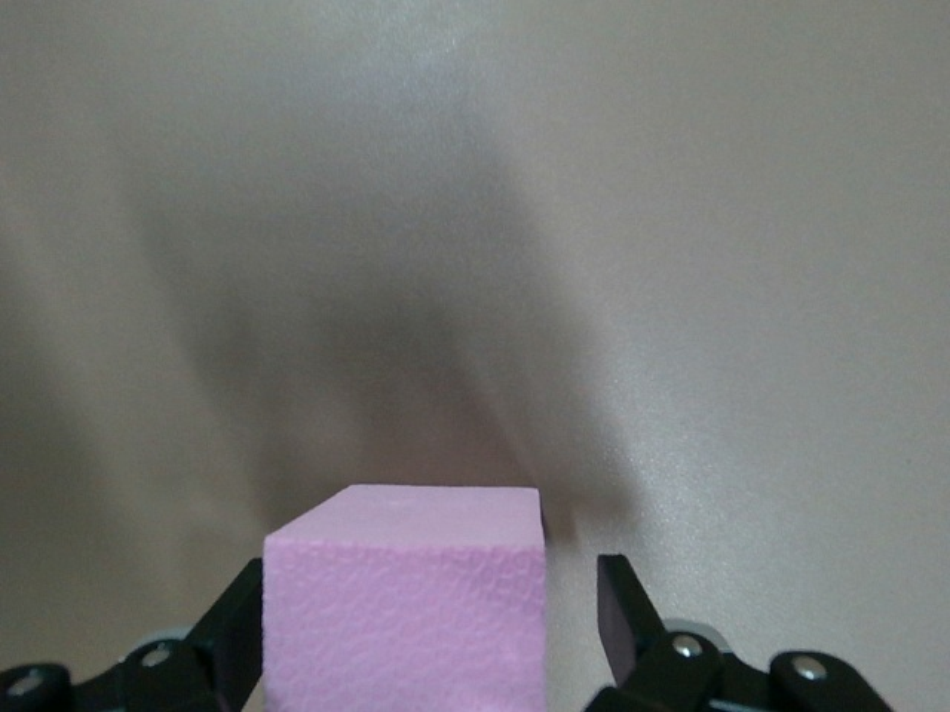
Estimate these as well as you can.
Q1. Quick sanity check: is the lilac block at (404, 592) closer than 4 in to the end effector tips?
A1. yes

